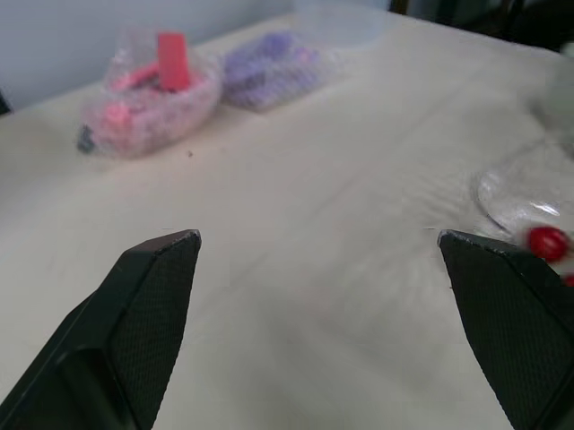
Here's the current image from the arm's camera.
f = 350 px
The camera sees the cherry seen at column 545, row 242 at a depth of 27.0 cm.
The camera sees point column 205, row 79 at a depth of 35.8 cm.
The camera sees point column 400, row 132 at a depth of 41.0 cm.
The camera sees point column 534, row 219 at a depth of 30.4 cm.
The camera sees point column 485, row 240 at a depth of 8.6 cm.
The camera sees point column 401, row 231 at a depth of 29.3 cm.
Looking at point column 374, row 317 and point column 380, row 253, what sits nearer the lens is point column 374, row 317.
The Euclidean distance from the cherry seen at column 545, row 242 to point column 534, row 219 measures 4.1 cm.
